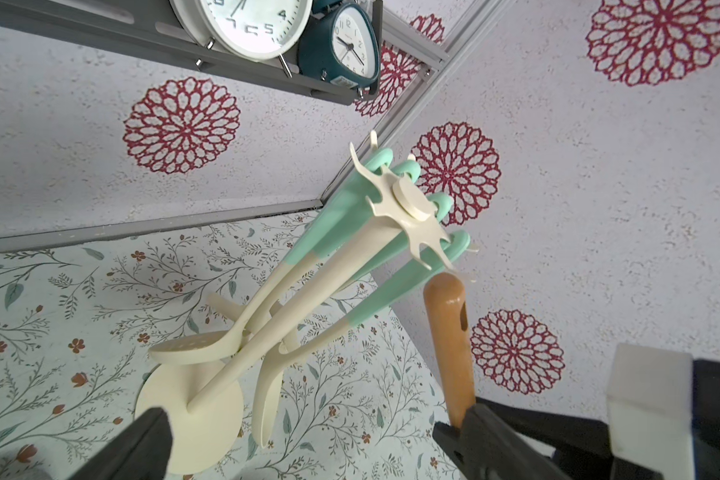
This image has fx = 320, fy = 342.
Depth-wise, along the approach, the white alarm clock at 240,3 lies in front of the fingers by 0.226 m.
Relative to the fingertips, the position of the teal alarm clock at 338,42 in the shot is higher.
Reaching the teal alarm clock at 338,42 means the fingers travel 0.016 m to the right, 0.114 m up and 0.342 m forward.
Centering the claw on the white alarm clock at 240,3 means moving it 0.062 m to the left and 0.130 m up.
